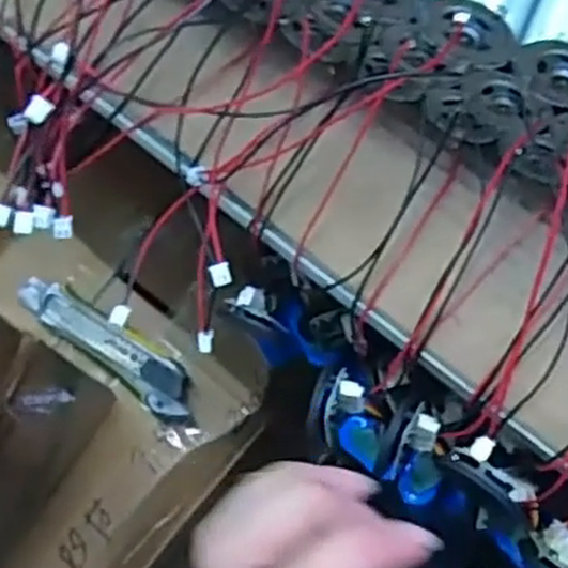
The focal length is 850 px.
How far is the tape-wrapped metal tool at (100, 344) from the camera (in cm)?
58.7
